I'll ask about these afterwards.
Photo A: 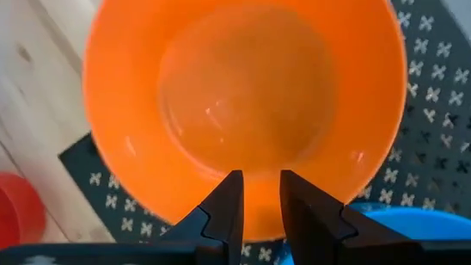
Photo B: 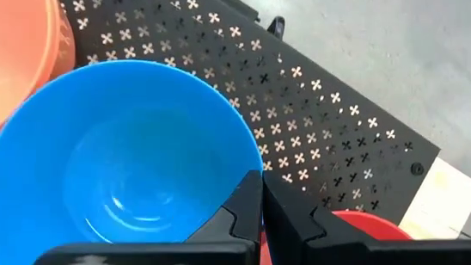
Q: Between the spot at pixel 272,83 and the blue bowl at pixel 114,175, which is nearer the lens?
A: the blue bowl at pixel 114,175
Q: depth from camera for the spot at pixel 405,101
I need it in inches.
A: about 43.2 inches
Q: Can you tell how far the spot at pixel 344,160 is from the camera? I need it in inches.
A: about 7.4 inches
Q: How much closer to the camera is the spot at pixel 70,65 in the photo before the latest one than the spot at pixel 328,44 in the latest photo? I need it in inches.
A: 30.3 inches
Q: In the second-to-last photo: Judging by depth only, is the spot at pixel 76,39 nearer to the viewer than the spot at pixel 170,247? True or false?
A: false
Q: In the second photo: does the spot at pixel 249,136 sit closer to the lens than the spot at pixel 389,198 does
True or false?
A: true
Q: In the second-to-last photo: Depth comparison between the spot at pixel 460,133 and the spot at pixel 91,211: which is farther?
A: the spot at pixel 91,211
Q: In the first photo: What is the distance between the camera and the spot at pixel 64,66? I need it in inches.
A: about 11.8 inches
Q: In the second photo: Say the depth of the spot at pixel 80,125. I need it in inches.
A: about 5.4 inches
